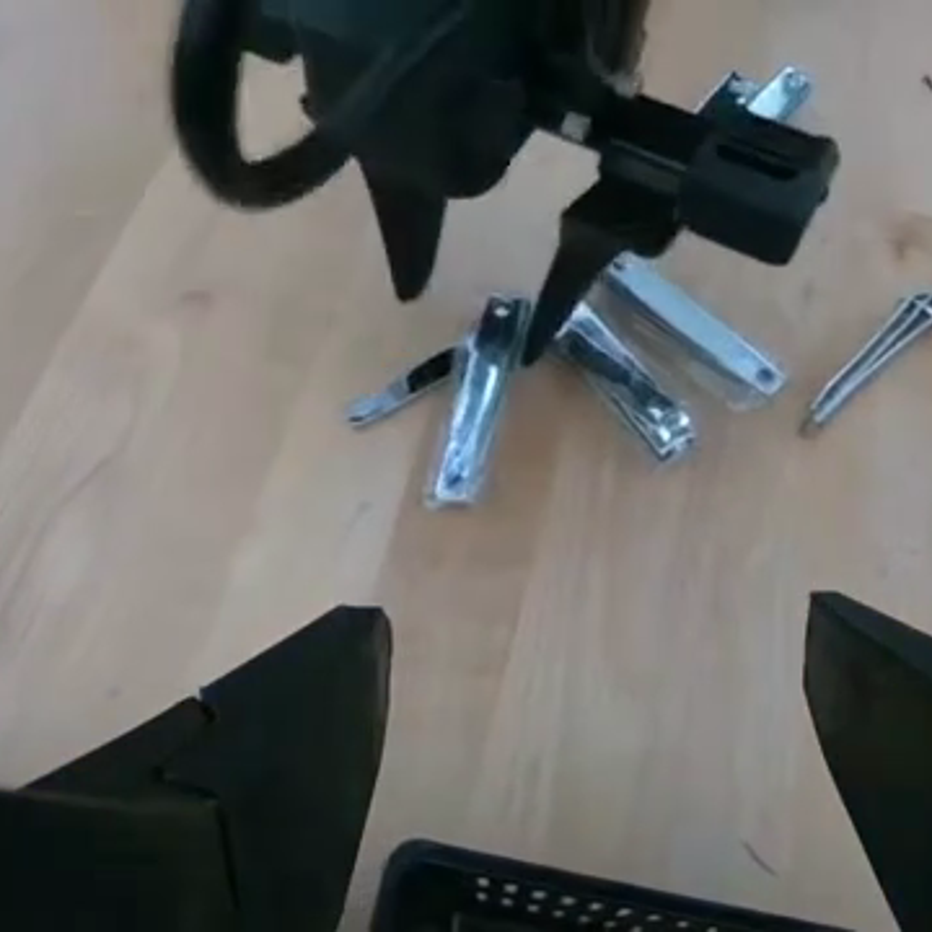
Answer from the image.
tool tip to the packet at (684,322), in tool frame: right 5.1 cm, up 0.2 cm, forward 21.6 cm
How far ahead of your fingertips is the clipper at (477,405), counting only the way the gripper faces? approximately 18.6 cm
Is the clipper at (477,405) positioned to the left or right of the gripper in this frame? left
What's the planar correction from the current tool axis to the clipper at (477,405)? left 2.4 cm, down 2.2 cm
